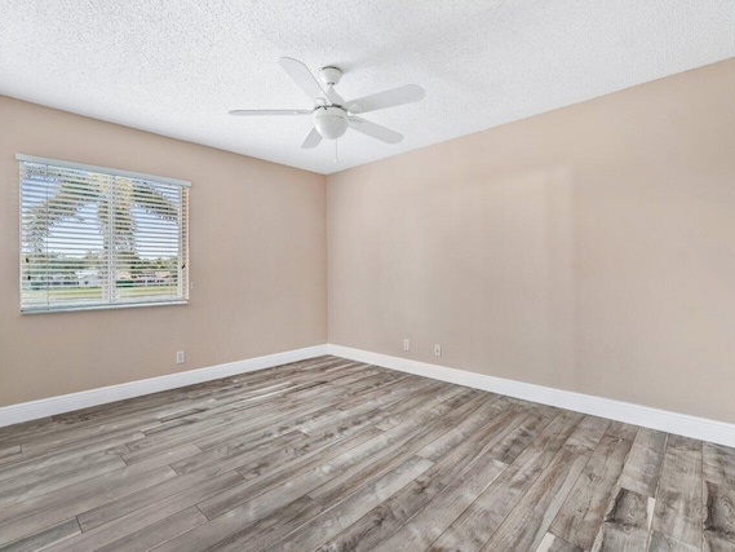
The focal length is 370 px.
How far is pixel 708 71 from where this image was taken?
249cm

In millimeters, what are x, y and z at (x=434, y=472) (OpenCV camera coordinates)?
(408, 1183, 2206)

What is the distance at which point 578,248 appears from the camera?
10.1 feet

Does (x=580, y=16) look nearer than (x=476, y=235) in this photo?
Yes

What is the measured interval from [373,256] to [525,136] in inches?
86.7

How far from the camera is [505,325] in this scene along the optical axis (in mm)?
3526

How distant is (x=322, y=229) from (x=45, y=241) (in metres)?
2.97

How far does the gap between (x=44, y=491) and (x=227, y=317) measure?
7.61ft

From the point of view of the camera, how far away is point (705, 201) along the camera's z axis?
2504mm

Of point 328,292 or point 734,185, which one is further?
point 328,292

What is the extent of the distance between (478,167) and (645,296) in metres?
1.87

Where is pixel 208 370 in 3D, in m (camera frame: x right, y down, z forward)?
(-1.74, 1.04, 4.10)

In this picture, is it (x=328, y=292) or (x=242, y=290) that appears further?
(x=328, y=292)

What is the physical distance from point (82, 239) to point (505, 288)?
12.7 ft

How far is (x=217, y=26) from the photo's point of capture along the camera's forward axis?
213 centimetres

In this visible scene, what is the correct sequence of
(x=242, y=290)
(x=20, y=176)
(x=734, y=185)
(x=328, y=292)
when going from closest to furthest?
(x=734, y=185)
(x=20, y=176)
(x=242, y=290)
(x=328, y=292)

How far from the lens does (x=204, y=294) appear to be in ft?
13.5

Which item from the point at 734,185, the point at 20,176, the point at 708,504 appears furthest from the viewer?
the point at 20,176

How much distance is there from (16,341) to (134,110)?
2108 mm

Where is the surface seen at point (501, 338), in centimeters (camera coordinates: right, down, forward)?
(132, 61, 356)

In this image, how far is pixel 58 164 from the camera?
3.17m

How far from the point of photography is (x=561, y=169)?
3161mm

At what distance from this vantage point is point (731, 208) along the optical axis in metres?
2.42
